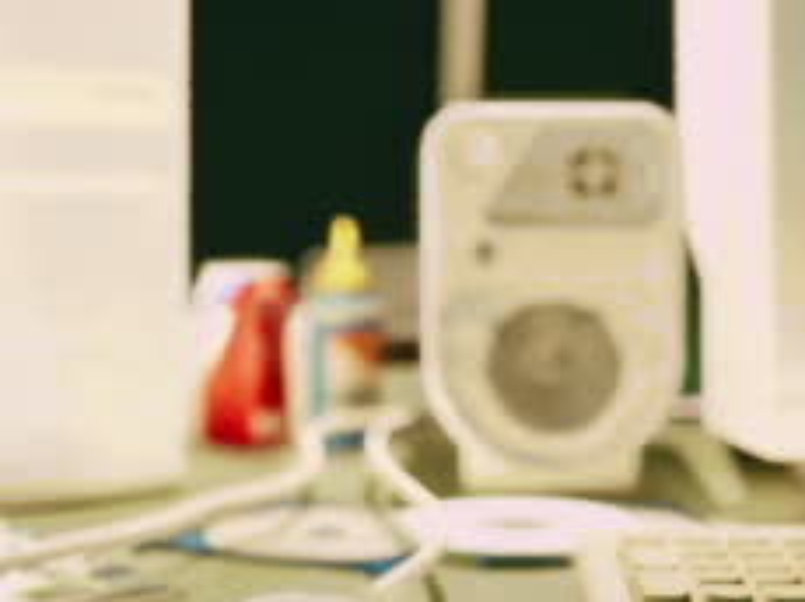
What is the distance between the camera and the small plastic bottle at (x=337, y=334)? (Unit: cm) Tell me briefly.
The camera is separated from the small plastic bottle at (x=337, y=334) by 114.7 cm.
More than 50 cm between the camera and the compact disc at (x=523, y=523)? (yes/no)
yes
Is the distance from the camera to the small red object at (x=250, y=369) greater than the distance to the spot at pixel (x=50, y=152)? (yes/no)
yes
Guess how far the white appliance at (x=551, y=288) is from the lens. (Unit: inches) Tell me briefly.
Seen from the camera, the white appliance at (x=551, y=288) lies at a depth of 41.3 in.
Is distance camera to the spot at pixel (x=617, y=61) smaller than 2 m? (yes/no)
yes
